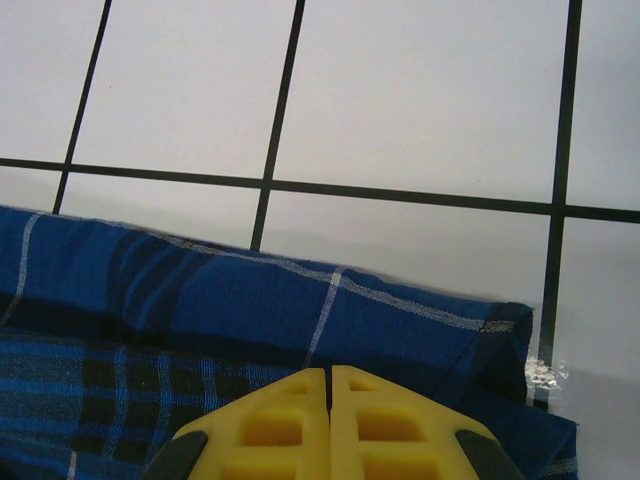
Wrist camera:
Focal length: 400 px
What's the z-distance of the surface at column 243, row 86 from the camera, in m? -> 0.160 m
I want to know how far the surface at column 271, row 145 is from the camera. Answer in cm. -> 15.3 cm
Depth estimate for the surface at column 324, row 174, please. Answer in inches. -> 5.7 in
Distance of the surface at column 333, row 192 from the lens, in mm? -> 143 mm
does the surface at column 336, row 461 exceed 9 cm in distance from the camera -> no
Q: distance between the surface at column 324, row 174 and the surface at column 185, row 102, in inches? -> 2.8 in
